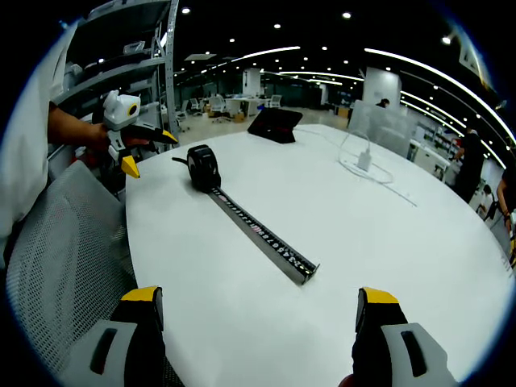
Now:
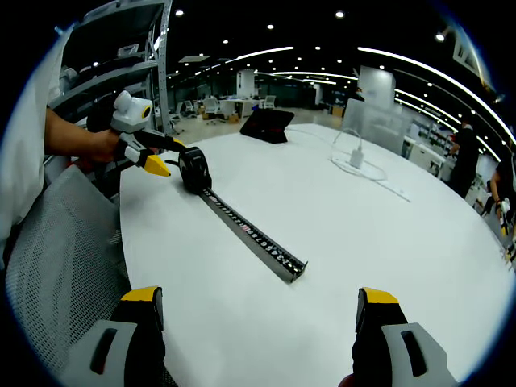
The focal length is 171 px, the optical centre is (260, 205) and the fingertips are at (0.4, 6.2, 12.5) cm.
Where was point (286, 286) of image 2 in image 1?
[296, 288]
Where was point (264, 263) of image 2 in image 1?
[275, 264]
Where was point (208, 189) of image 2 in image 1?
[217, 187]
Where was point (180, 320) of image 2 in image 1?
[181, 318]
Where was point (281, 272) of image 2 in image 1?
[293, 274]
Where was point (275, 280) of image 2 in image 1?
[285, 281]
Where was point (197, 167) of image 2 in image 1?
[207, 165]
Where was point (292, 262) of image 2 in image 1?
[304, 265]
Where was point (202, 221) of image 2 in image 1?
[210, 220]
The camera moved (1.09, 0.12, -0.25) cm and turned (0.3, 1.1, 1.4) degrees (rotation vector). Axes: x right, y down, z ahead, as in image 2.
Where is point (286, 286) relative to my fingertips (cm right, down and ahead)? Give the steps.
Match in image 1: (296, 288)
Lens distortion: small
With the camera's turn undone = (296, 288) rotated by (-0.3, -1.1, -1.4) degrees = (295, 288)
Disparity in x = 295 − 286 = 9 px, too small to triangulate
Depth by eye ≈ 18.2 cm
Right of the camera ≈ 3.1 cm
Down from the camera ≈ 9.4 cm
From the fingertips = (right, down, depth) − fingertips = (3.1, 9.4, 18.2) − (0.4, 6.2, 12.5) = (2.7, 3.2, 5.7) cm
Between the fingers? no
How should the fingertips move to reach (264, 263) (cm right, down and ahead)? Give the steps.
Match in image 1: (275, 264)
Lens distortion: small
With the camera's turn undone = (275, 264) rotated by (-0.3, -1.1, -1.4) degrees = (273, 265)
Disparity in x = 273 − 264 = 9 px, too small to triangulate
Depth by eye ≈ 20.8 cm
Right of the camera ≈ 0.5 cm
Down from the camera ≈ 7.3 cm
From the fingertips = (right, down, depth) − fingertips = (0.5, 7.3, 20.8) − (0.4, 6.2, 12.5) = (0.1, 1.1, 8.3) cm
Between the fingers? no
